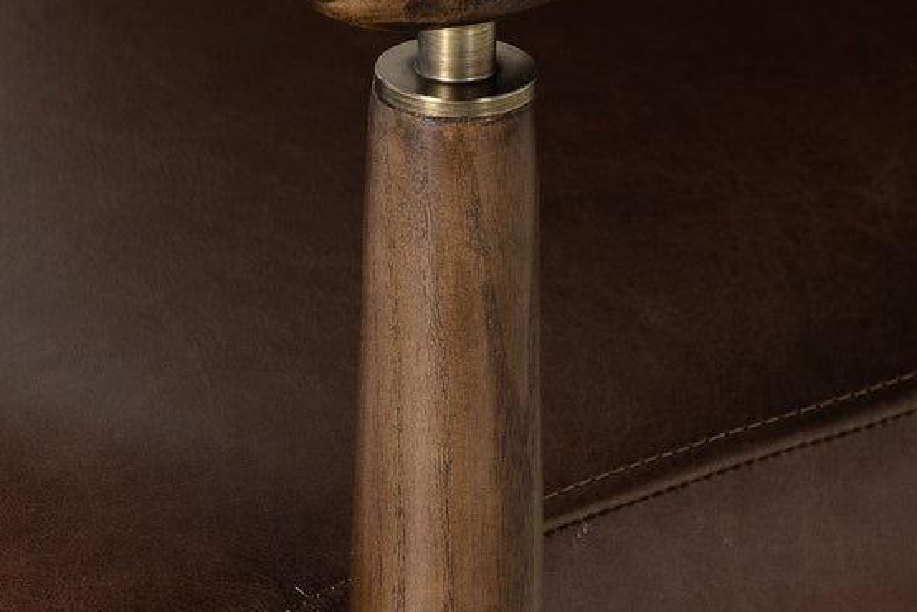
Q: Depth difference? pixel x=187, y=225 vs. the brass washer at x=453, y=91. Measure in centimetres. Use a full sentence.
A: The depth offset of pixel x=187, y=225 relative to the brass washer at x=453, y=91 is 17.2 cm.
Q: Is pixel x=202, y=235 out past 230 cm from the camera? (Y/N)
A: N
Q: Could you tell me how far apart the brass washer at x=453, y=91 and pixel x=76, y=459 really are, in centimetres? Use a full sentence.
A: Measured in 3D, the distance from the brass washer at x=453, y=91 to pixel x=76, y=459 is 14.8 cm.
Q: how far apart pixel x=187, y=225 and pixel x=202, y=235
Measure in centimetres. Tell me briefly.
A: Pixel x=187, y=225 and pixel x=202, y=235 sit about 0.6 cm from each other.
